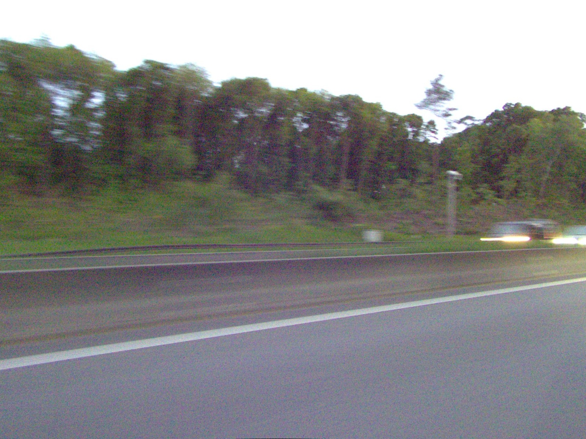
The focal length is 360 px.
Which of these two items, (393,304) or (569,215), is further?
(569,215)

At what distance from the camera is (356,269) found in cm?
725

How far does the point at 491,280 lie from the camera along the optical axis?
9.57m

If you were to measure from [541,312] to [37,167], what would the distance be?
5718 cm

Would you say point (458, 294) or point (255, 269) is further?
point (458, 294)

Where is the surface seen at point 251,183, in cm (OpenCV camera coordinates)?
(-791, -663, 6832)

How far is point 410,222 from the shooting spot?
4679 cm

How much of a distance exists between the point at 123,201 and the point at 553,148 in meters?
85.1

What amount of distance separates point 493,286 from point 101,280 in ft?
29.0

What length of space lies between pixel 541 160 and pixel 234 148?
220 feet

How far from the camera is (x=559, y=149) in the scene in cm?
7427

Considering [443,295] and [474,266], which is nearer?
[443,295]

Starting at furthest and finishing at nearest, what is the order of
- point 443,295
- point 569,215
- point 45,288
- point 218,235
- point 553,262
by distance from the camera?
1. point 569,215
2. point 218,235
3. point 553,262
4. point 443,295
5. point 45,288

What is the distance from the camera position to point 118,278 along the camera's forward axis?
16.0 ft

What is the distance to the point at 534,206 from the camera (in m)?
76.9

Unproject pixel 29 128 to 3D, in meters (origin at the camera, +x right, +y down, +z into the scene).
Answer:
(-33.75, -11.21, 45.03)

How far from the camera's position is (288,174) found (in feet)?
230

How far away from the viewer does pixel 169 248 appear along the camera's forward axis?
23268 millimetres

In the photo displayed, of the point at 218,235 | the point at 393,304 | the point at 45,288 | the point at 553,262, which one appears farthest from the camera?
the point at 218,235

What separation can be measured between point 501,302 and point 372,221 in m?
36.2

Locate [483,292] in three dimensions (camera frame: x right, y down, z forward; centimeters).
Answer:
(432, 160, 837)

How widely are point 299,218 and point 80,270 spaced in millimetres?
33174

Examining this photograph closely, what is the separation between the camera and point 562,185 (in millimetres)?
80144
